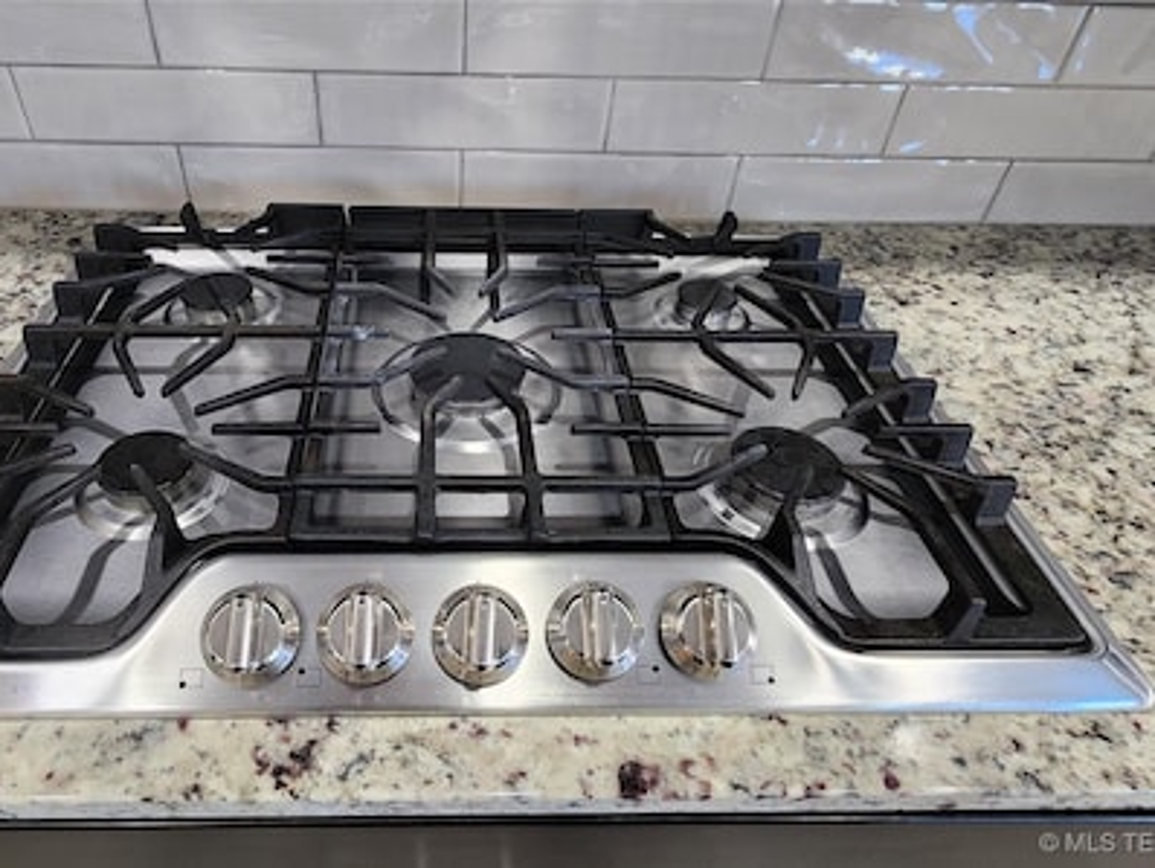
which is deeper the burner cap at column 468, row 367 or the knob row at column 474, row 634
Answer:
the burner cap
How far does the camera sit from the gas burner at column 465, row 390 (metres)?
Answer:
0.770 m
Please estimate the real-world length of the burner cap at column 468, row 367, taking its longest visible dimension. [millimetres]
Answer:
88 mm
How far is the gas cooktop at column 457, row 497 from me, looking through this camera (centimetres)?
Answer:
72.3 cm
